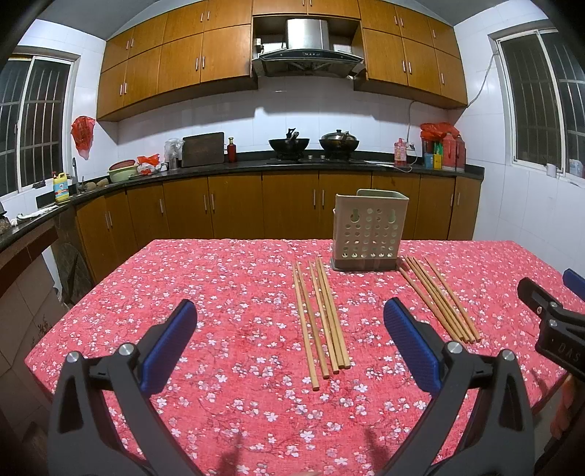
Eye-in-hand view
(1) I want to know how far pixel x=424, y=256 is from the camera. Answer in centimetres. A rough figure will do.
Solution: That's 47 cm.
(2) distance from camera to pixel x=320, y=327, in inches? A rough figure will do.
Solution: 11 in, roughly.
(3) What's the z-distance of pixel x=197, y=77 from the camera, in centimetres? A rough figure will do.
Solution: The depth is 135 cm.
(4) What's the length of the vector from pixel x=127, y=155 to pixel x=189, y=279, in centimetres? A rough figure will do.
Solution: Around 241 cm.
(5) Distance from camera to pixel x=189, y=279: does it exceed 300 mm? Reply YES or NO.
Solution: YES
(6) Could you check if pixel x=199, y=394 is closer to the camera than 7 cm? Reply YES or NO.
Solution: NO
